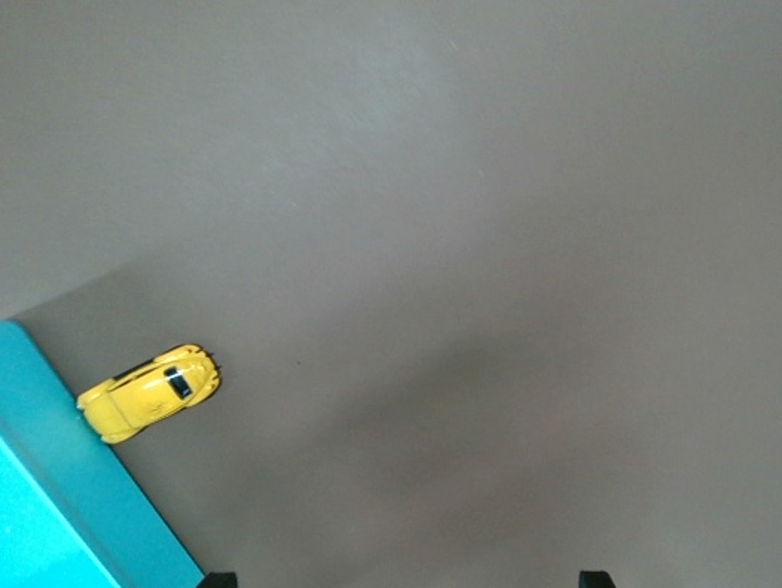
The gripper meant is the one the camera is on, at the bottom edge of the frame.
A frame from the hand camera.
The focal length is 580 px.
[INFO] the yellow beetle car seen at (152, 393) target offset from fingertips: Left by 0.216 metres, then up by 0.015 metres, then forward by 0.279 metres
